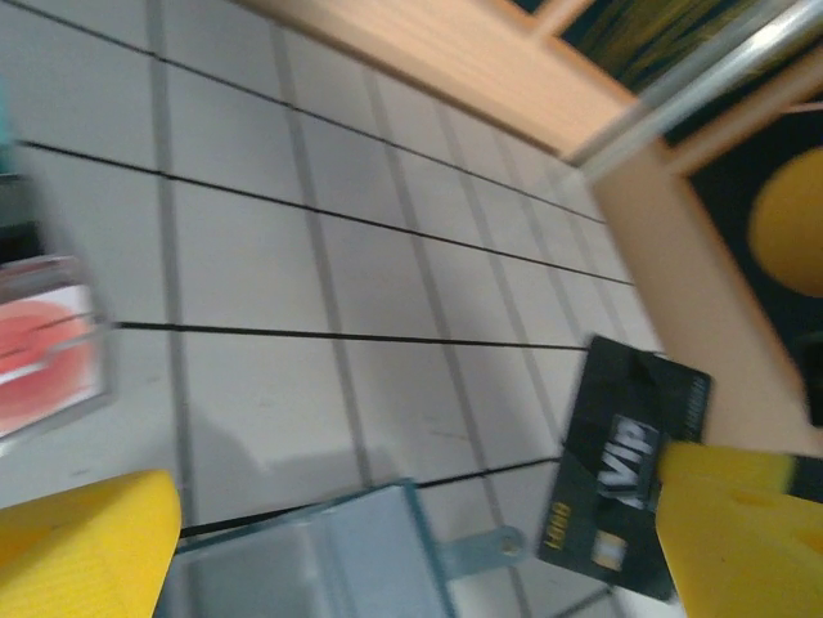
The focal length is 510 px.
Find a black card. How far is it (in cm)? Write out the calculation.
Pixel: (641, 399)
Edge pixels: (602, 580), (659, 358)
Apparent span = √((659 − 602)² + (580 − 358)²) = 229 px
Physical span ≈ 8.5 cm
Depth = focal length × physical span ÷ apparent span = 510 × 8.5 ÷ 229 = 18.9 cm
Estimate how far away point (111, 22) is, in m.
0.327
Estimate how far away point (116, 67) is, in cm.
31.4
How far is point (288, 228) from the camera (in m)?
0.344
